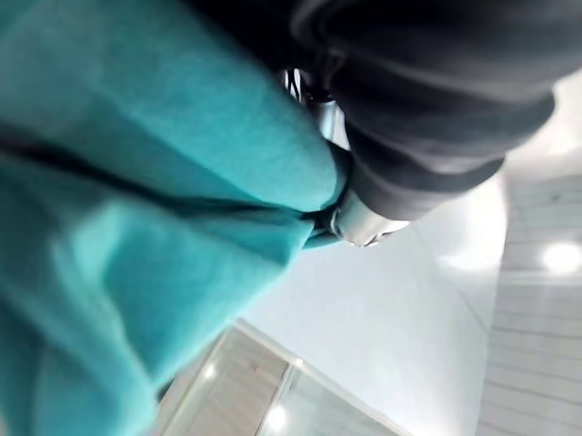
(1) Could you estimate how far the teal garment at 136,227 is from the camera? Report lengths in centimeters. Digits only.
Solution: 6.8
(2) Is distance camera to the spot at 150,312 smaller than 3 cm? Return a boolean.
Solution: false
(3) At what distance from the camera does the spot at 413,202 appear? Report lengths in centimeters. Digits only.
Solution: 6.7
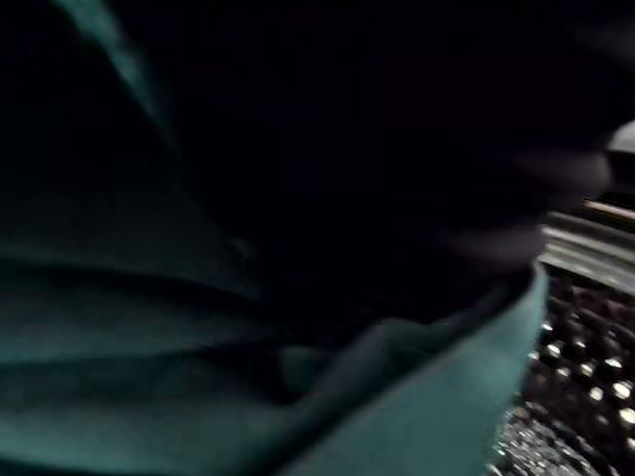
(4) Could you estimate how far the spot at 599,32 is from the camera? Report lengths in centimeters. Digits only.
Solution: 4.4
(5) Is distance camera to the spot at 472,402 smaller than 3 cm? Return a boolean.
Solution: false
(6) At what distance from the camera does the spot at 163,326 appear? Report lengths in centimeters. Digits only.
Solution: 6.3
